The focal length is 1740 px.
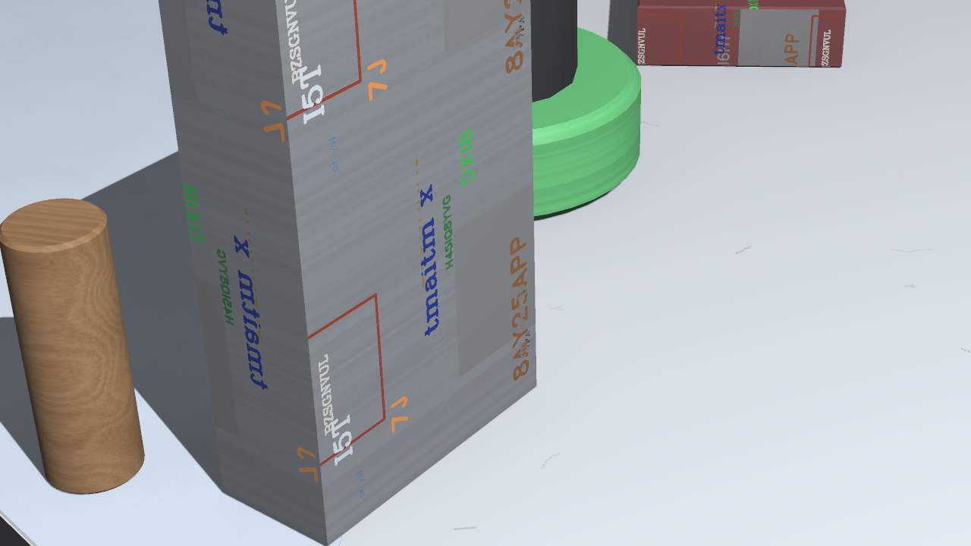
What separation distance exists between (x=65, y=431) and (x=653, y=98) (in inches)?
11.98

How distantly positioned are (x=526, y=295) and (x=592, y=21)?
287mm

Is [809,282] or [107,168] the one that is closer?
[809,282]

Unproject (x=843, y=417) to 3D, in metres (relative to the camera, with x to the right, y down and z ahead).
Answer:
(0.102, 0.041, 0.497)

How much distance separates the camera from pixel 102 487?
473mm

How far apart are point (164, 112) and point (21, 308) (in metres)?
0.25

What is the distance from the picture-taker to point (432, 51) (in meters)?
0.42

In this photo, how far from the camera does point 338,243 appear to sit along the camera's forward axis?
0.42m

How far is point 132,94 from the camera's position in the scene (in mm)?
700

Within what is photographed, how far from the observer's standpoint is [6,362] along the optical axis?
20.98 inches

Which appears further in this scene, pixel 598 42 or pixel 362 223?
pixel 598 42

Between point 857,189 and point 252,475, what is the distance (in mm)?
261

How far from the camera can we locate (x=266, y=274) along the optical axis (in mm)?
418

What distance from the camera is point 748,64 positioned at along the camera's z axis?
27.79 inches

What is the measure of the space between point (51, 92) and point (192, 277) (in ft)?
0.55

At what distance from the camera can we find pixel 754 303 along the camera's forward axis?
1.807 feet

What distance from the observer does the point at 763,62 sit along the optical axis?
2.312ft

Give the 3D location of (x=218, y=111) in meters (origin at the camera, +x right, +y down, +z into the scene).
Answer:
(-0.062, -0.037, 0.404)

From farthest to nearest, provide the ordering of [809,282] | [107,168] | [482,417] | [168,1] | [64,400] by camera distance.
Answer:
1. [107,168]
2. [809,282]
3. [482,417]
4. [64,400]
5. [168,1]

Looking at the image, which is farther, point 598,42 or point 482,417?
point 598,42

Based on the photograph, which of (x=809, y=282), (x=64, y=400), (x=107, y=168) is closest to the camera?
(x=64, y=400)

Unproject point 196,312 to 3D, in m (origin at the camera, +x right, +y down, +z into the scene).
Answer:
(-0.092, 0.013, 0.555)
